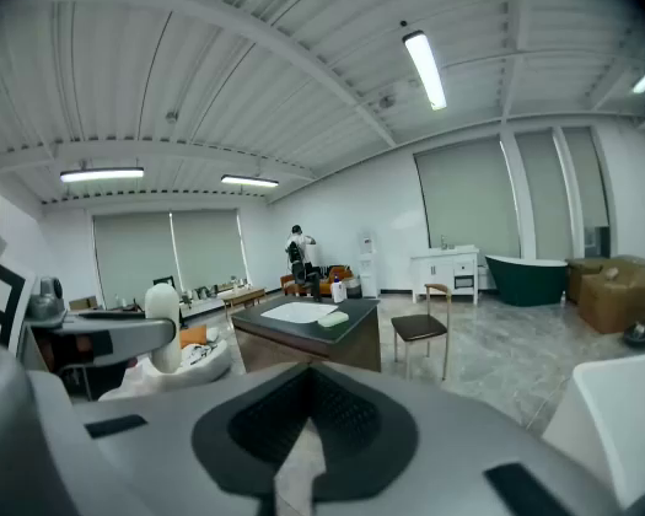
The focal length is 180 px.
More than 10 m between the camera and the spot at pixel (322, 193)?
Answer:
No
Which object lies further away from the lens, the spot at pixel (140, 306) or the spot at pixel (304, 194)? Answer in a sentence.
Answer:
Of the two, the spot at pixel (140, 306) and the spot at pixel (304, 194), the farther is the spot at pixel (304, 194).
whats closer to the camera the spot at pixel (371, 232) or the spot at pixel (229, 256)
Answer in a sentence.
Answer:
Measured from the camera, the closer of the spot at pixel (371, 232) and the spot at pixel (229, 256) is the spot at pixel (371, 232).
